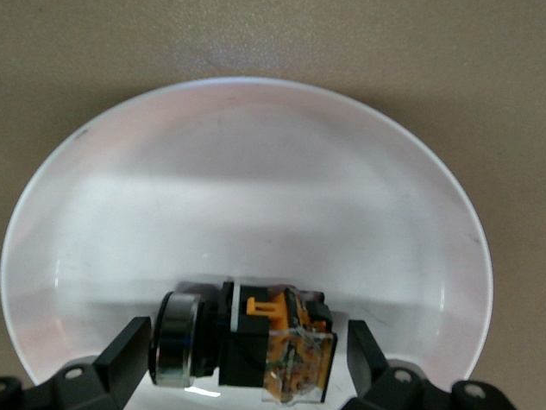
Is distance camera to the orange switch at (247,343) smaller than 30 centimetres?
yes
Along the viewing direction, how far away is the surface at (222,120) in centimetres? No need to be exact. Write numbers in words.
twelve centimetres
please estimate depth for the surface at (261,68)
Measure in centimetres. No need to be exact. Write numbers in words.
twelve centimetres
